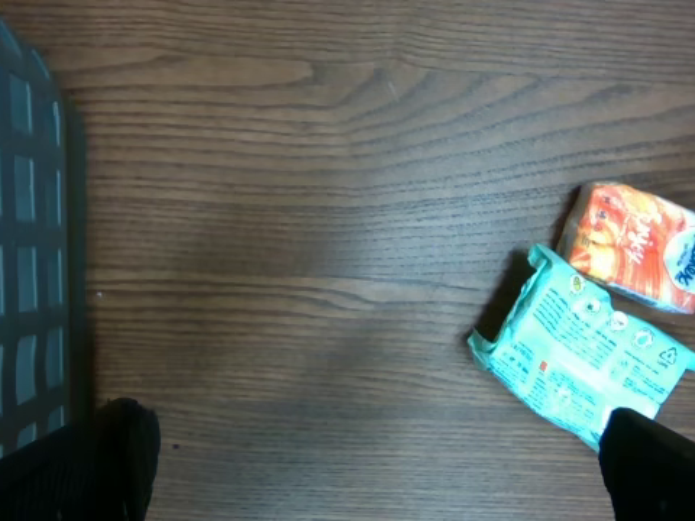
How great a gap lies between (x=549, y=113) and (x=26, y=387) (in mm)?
290

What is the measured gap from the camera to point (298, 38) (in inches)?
10.57

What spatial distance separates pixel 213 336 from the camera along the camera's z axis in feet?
0.880

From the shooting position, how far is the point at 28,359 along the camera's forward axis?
0.634 feet

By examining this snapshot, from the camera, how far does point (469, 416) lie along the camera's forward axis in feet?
0.874

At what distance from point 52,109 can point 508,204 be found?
0.234 metres

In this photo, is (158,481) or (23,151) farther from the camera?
(158,481)

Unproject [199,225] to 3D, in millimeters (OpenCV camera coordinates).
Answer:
(-83, -20, 269)

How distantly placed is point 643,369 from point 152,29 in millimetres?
331

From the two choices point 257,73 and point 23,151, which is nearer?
point 23,151

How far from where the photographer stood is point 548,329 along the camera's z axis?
0.774 ft

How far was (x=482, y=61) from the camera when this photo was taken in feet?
0.876

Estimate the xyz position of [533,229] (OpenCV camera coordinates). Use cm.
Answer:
(10.8, -1.8, 26.6)

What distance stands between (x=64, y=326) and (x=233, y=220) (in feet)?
0.316

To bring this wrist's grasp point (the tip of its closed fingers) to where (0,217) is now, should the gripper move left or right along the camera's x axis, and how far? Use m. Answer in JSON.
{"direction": "left", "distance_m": 0.131}

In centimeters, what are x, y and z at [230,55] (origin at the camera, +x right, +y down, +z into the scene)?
(-6.5, -11.6, 26.9)

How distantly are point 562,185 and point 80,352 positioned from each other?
0.924 ft

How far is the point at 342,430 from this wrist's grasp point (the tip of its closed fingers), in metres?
0.184

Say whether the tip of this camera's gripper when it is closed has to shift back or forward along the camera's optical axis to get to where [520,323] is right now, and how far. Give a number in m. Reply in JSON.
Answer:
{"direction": "forward", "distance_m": 0.136}

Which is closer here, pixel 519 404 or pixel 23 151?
pixel 23 151

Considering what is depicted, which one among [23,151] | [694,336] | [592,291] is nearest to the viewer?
[23,151]

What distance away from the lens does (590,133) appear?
266mm

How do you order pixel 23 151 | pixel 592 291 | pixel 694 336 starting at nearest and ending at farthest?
1. pixel 23 151
2. pixel 592 291
3. pixel 694 336

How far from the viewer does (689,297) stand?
0.784 feet

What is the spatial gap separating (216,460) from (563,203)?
0.812 feet

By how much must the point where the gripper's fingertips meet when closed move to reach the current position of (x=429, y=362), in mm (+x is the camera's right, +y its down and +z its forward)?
(42, 24, 172)

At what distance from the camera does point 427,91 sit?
26.7cm
